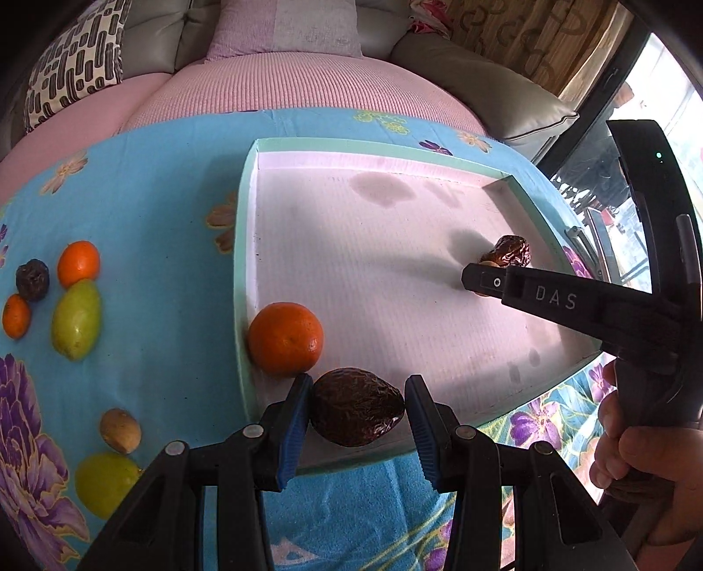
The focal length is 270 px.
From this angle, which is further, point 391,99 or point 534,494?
point 391,99

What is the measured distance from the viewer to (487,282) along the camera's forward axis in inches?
6.35

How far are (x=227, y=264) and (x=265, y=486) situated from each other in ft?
0.454

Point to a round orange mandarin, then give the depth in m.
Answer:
(286, 339), 0.115 m

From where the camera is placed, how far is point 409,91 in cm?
39.8

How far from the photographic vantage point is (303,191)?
0.654ft

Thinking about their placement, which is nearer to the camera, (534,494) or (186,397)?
(534,494)

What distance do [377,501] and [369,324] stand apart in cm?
10.3

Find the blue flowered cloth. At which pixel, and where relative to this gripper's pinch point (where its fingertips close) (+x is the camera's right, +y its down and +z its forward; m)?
(154,219), offset (-0.158, -0.105, 0.028)

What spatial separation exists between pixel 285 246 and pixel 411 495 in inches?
6.76

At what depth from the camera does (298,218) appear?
18.6 cm

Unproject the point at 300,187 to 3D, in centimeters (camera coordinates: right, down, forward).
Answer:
(-4.6, -10.0, 20.1)

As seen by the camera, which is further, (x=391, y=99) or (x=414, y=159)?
(x=391, y=99)

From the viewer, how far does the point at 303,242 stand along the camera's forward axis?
6.97 inches

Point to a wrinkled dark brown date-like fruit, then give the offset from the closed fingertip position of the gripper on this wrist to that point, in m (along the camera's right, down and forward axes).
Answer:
(357, 406), offset (0.001, 0.003, -0.029)

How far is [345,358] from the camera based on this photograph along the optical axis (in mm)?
149

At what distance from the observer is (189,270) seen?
0.149 m

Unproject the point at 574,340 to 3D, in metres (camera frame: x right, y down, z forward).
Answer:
(0.221, 0.031, 0.207)

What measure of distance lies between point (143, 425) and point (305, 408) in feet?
0.323

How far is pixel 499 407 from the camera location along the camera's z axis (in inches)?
6.11
